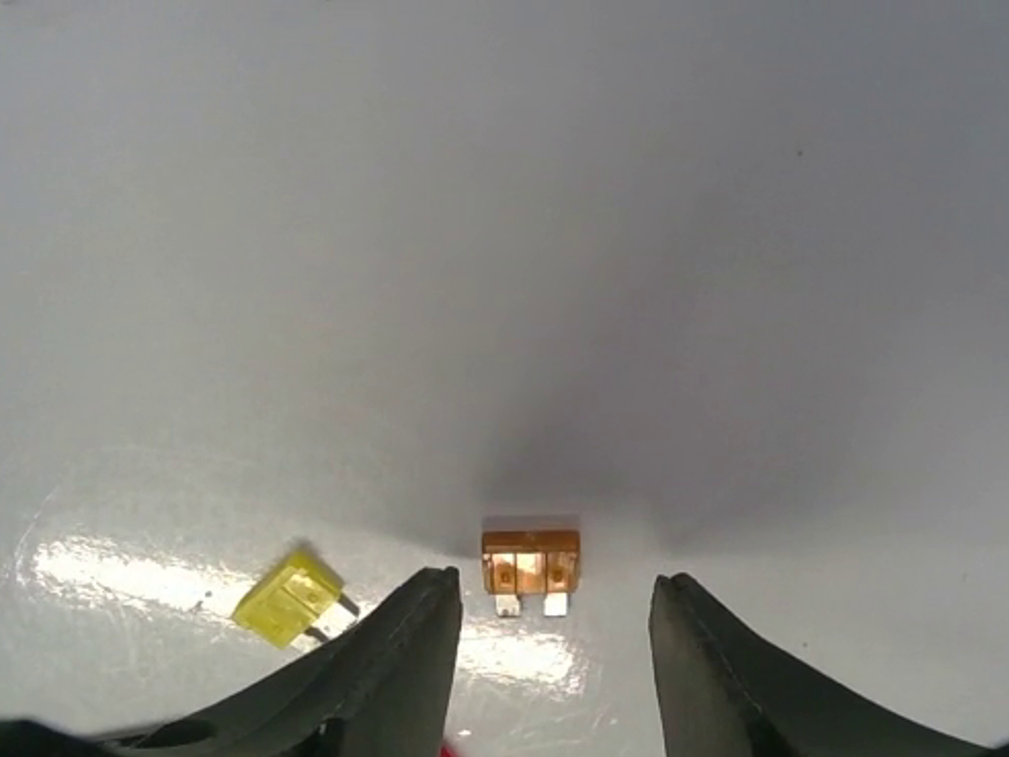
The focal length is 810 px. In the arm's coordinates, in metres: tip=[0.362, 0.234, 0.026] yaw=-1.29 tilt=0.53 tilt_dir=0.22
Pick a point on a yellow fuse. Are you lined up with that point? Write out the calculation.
Yellow fuse: pixel (302, 587)
Where the gripper would land: (539, 567)
Offset right in the image ≈ -0.047 m
Offset up in the image ≈ -0.004 m
Image right, in the arm's axes = (cos(yaw), sin(yaw)) = (cos(-1.29), sin(-1.29)) = (0.277, -0.961)
Image up, in the arm's axes = (-sin(yaw), cos(yaw)) = (0.961, 0.277)
Move = offset right × image right + offset up × image up = -0.047 × (0.277, -0.961) + (-0.004) × (0.961, 0.277) = (-0.017, 0.044) m
Goal = tip + move = (0.362, 0.234) + (-0.017, 0.044) = (0.345, 0.278) m
Length of the move = √((-0.017)² + 0.044²) = 0.047 m
Lined up (within 0.02 m)? 0.047 ≥ 0.02, so no
